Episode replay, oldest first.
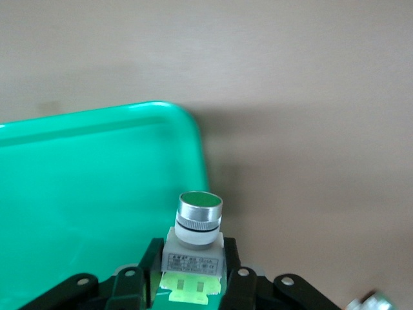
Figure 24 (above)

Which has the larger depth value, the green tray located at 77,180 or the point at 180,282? green tray located at 77,180
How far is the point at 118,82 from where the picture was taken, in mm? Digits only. 257
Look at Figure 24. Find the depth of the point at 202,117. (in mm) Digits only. 267
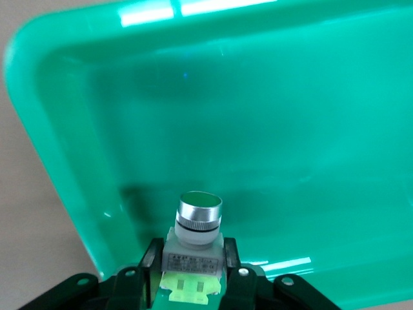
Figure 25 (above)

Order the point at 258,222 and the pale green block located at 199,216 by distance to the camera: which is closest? pale green block located at 199,216
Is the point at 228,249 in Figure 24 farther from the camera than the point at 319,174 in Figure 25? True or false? false
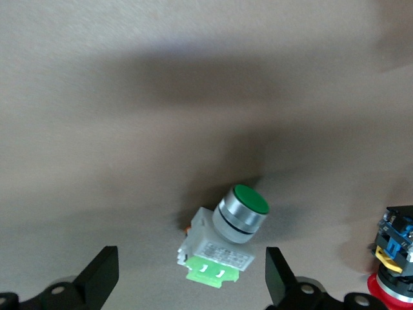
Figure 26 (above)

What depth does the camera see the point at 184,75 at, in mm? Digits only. 130
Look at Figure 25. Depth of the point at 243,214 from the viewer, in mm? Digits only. 207
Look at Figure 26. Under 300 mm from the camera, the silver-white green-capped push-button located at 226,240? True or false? true
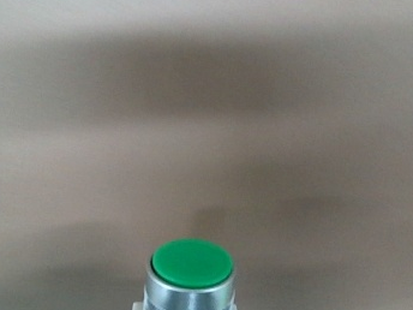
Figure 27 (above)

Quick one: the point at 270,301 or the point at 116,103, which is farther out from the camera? point at 270,301
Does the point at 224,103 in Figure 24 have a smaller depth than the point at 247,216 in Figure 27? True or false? false
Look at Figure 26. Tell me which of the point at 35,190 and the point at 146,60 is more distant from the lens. point at 35,190
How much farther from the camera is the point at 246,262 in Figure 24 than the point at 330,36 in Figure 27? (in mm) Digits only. 145
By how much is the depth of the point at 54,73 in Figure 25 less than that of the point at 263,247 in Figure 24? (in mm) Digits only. 176
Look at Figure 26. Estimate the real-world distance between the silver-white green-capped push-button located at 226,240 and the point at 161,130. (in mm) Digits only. 76
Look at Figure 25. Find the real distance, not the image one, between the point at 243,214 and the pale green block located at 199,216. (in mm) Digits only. 78
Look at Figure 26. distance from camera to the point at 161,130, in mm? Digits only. 142
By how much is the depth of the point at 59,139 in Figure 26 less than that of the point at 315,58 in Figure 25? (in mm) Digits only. 22
